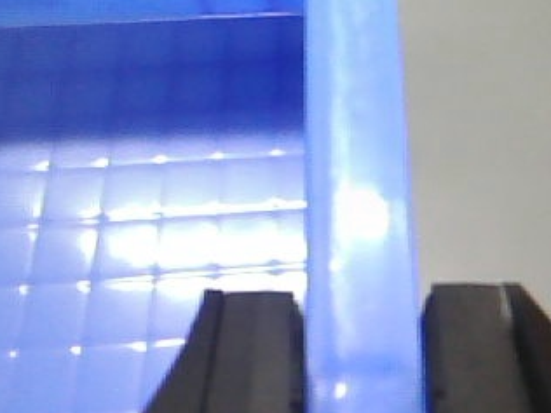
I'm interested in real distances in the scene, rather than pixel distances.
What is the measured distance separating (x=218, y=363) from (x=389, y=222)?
0.032 metres

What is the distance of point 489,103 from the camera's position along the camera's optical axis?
1311 millimetres

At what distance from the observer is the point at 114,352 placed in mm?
278

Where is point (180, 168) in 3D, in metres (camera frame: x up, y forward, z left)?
(0.013, 0.300, 0.032)

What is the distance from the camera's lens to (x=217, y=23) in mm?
313

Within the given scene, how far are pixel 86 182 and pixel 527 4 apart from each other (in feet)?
4.040

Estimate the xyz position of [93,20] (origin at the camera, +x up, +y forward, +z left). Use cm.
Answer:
(6.4, 30.2, 6.3)

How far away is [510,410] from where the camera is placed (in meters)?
0.091

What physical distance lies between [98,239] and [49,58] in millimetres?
65

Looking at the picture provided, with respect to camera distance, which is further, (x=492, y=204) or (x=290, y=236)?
(x=492, y=204)

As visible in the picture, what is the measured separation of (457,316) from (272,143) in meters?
0.201

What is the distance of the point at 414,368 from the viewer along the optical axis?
0.107 m

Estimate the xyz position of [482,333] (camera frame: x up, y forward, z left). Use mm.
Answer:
(-15, 102, -24)

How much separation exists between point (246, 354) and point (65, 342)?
194 mm

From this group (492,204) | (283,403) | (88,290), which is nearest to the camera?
(283,403)

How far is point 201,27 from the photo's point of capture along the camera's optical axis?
0.309m

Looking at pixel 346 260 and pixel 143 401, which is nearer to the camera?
pixel 346 260

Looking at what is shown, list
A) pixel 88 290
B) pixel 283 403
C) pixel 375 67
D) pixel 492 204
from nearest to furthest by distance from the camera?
1. pixel 283 403
2. pixel 375 67
3. pixel 88 290
4. pixel 492 204

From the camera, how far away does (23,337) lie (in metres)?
0.295

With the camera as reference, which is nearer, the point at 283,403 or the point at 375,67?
the point at 283,403

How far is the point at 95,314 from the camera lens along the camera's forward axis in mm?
282

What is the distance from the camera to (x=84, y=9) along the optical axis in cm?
29.9
